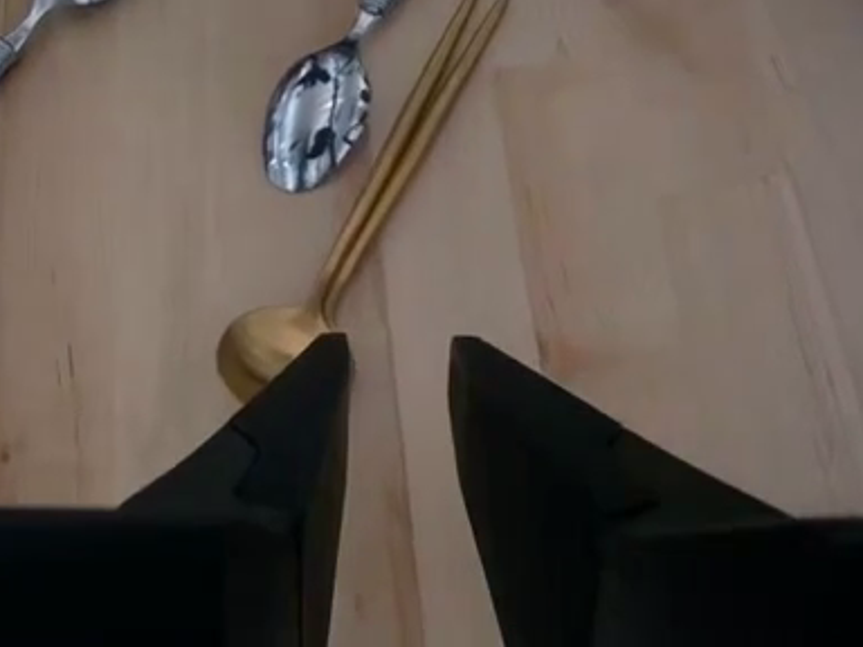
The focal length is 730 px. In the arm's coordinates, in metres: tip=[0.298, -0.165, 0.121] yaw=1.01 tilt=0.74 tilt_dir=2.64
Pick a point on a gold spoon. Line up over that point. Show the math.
Gold spoon: pixel (383, 176)
Spot straight below the gripper: (397, 464)
Error right in the image ≈ -0.002 m
Error up in the image ≈ 0.095 m
Image right, in the arm's axes = (cos(yaw), sin(yaw)) = (cos(1.01), sin(1.01)) = (0.532, 0.847)
Image up, in the arm's axes = (-sin(yaw), cos(yaw)) = (-0.847, 0.532)
Move = error right × image right + error up × image up = -0.002 × (0.532, 0.847) + 0.095 × (-0.847, 0.532) = (-0.082, 0.049) m
New position = tip + move = (0.298, -0.165) + (-0.082, 0.049) = (0.216, -0.116) m
Length of the move = √((-0.082)² + 0.049²) = 0.096 m
Lined up already (within 0.02 m)? 0.096 ≥ 0.02, so no
